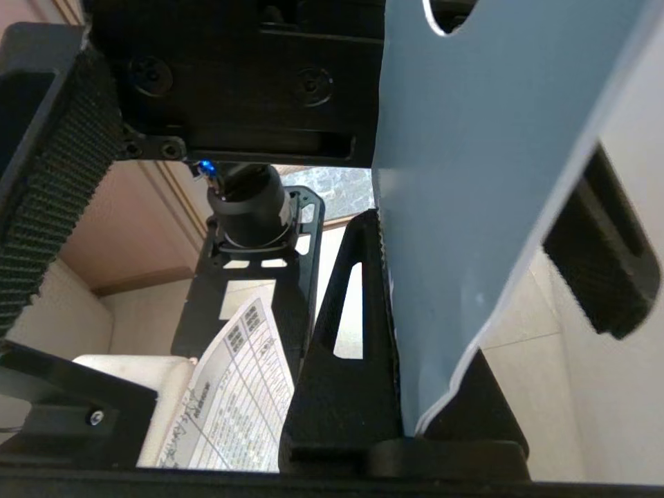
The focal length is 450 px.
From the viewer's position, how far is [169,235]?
1101mm

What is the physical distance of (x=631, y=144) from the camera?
2.026 ft

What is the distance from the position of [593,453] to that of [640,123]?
55.1 cm

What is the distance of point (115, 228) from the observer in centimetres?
105.3

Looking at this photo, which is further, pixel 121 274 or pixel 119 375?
pixel 121 274

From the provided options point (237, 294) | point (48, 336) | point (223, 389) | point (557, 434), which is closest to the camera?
point (223, 389)

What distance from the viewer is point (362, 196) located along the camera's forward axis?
129.5 centimetres

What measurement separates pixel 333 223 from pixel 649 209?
0.795 m

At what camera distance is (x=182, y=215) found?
1103mm

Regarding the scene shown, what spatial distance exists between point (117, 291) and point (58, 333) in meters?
0.205

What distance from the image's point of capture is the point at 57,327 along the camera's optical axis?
1.041m

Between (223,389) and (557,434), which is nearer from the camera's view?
(223,389)

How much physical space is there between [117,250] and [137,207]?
156 millimetres

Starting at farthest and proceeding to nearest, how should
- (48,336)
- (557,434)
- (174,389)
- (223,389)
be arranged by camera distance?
(48,336)
(557,434)
(223,389)
(174,389)

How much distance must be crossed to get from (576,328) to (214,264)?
0.704 m

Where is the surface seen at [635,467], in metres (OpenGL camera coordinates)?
(0.419, -0.303, -0.598)

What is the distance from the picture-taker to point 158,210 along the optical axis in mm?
1038

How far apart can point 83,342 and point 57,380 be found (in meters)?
1.069

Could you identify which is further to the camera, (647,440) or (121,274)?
(121,274)

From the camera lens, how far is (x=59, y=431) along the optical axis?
0.182 metres

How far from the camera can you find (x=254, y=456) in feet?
0.983

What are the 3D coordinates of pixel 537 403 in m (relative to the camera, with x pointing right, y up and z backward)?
(0.408, -0.308, -0.869)

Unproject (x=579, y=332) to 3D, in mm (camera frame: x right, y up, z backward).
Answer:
(472, -159, -834)
